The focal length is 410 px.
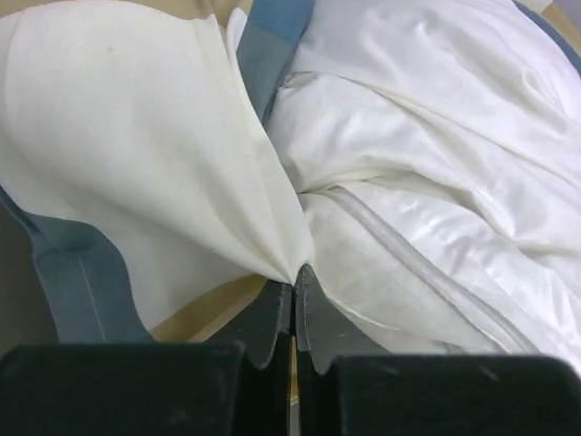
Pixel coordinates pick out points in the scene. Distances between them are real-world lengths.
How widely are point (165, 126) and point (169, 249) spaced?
43 millimetres

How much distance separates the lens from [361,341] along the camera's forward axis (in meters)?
0.081

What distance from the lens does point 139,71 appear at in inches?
5.38

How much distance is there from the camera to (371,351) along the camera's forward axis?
0.076 m

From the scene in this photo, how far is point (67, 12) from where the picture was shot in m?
0.142

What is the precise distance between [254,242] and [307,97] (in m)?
0.077

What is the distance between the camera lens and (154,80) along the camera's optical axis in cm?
13.7

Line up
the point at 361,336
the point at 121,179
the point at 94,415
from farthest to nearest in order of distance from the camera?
the point at 121,179 > the point at 361,336 > the point at 94,415

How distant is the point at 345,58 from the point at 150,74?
90mm

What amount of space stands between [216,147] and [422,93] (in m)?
0.098

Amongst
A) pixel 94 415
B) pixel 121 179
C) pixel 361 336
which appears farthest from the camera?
pixel 121 179

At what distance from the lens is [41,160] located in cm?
13.6

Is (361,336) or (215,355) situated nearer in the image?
(215,355)

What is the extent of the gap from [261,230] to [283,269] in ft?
0.047

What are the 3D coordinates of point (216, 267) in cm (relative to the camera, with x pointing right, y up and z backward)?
(-2.6, -1.7, -14.3)

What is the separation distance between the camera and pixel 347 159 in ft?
0.550

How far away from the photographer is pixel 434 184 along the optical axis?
17.6 cm

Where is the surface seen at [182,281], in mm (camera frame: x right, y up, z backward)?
(-39, -23, -148)

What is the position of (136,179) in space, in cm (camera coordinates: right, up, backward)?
(-4.9, 1.2, -13.1)

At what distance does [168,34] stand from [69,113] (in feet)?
0.143

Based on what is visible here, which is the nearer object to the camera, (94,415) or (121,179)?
(94,415)

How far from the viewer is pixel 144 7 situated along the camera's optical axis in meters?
0.147
